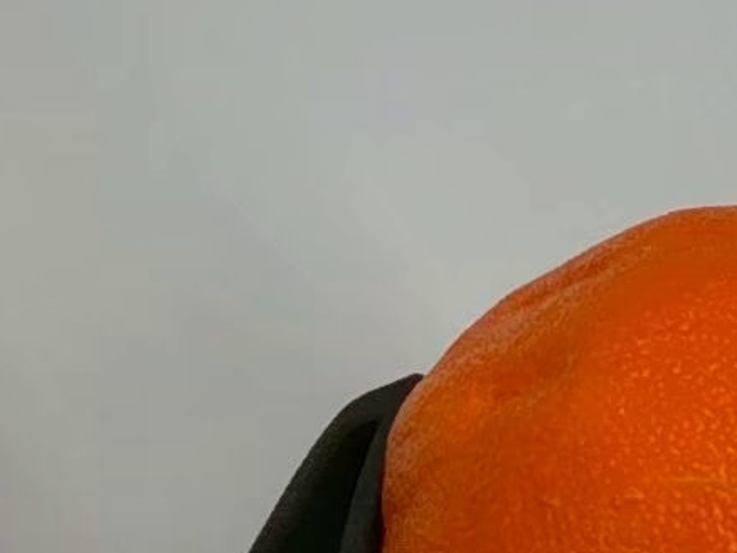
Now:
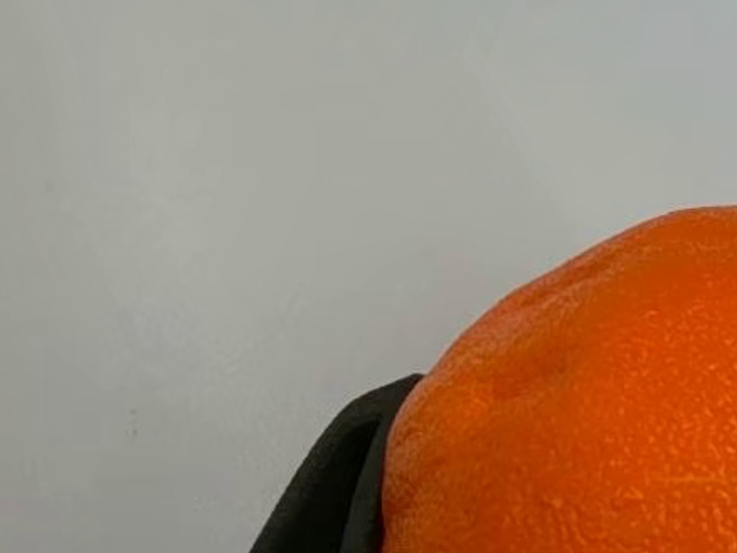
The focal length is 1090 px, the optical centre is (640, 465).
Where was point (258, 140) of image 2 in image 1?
[15, 211]
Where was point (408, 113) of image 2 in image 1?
[149, 176]
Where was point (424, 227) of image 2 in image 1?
[165, 280]
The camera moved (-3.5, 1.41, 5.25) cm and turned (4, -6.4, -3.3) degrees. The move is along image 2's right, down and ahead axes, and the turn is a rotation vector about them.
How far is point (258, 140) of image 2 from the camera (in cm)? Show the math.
In image 1: (15, 211)
Lens distortion: small
Corrected for the turn = (15, 211) rotated by (-4, 6.4, 3.3) degrees = (187, 272)
Parallax in y = 272 − 140 = 132 px
Pixels from centre = 272 − 465 = -193 px
Depth = (focal length × move down − pixels from centre × move ahead) / parallax = (1090 × 1.41 − (-193) × 5.25) / 132 = (1536.9 − (-1013.25)) / 132 = 2550.15 / 132 = 19.3 cm
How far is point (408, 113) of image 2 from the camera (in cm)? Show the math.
In image 1: (149, 176)
Lens distortion: small
Corrected for the turn = (149, 176) rotated by (-4, 6.4, 3.3) degrees = (310, 244)
Parallax in y = 244 − 113 = 131 px
Pixels from centre = 244 − 465 = -221 px
Depth = (focal length × move down − pixels from centre × move ahead) / parallax = (1090 × 1.41 − (-221) × 5.25) / 131 = (1536.9 − (-1160.25)) / 131 = 2697.15 / 131 = 20.6 cm
